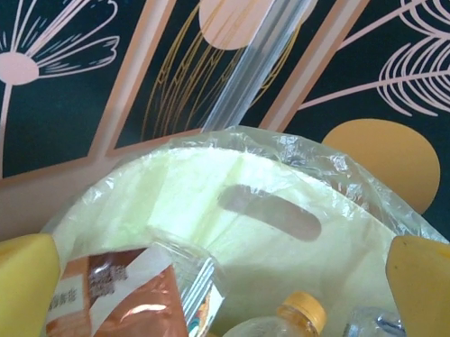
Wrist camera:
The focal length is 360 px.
### Left or right: which way must the jaws travel to line up with the bottle @ (300, 318)? Tell me briefly.
Going by the photo, right.

### How far to go forward till I'm level with the bottle @ (300, 318)? A rough figure will do. Tell me briefly.
The bottle @ (300, 318): 85 mm.

